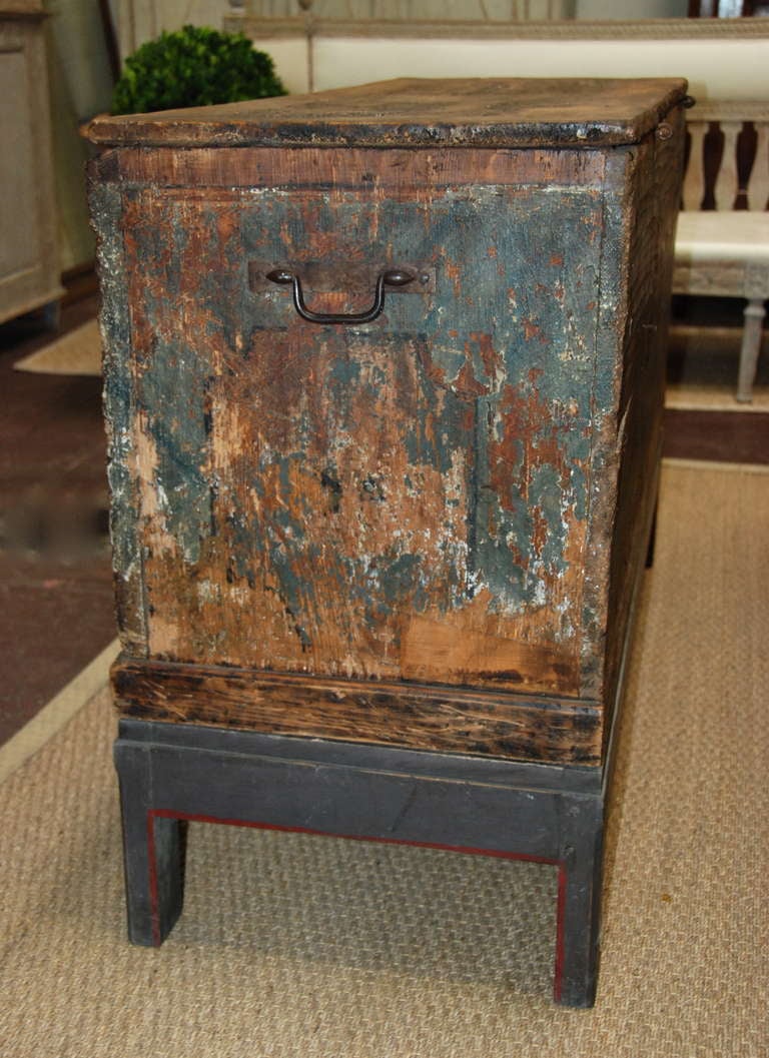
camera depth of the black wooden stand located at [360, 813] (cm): 222
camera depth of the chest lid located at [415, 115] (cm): 207
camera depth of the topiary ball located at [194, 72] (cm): 414
